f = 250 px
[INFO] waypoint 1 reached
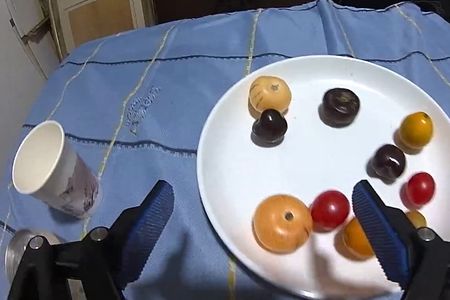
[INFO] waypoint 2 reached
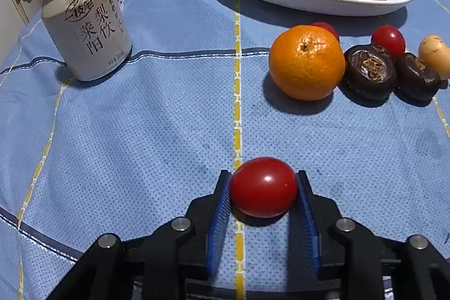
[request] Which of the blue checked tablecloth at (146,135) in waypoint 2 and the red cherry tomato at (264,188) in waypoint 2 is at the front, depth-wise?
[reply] the red cherry tomato
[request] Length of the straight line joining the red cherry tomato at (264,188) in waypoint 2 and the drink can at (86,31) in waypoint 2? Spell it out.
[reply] six inches
